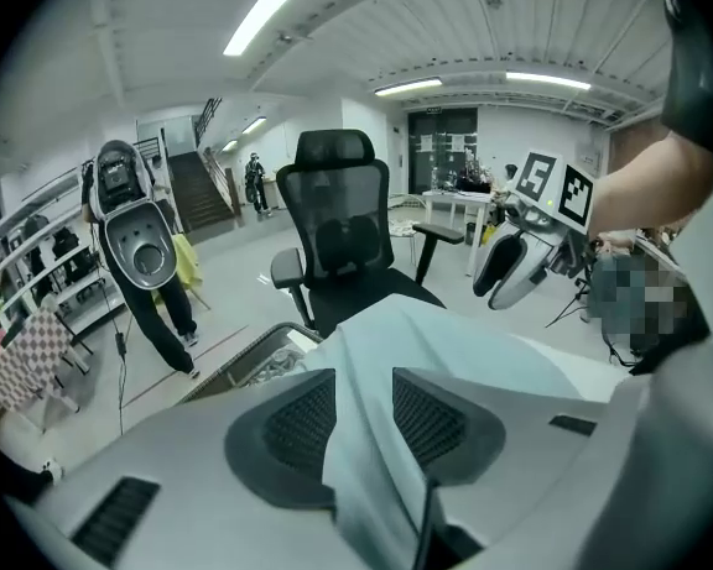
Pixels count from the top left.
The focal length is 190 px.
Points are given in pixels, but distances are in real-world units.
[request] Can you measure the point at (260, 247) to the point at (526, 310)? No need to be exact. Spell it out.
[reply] eleven feet
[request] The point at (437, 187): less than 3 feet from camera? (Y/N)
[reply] N
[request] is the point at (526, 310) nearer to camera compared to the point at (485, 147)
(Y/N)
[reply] Y
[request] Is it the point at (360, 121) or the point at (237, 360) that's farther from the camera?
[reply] the point at (360, 121)
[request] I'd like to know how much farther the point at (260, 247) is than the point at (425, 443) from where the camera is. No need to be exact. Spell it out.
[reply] nine feet
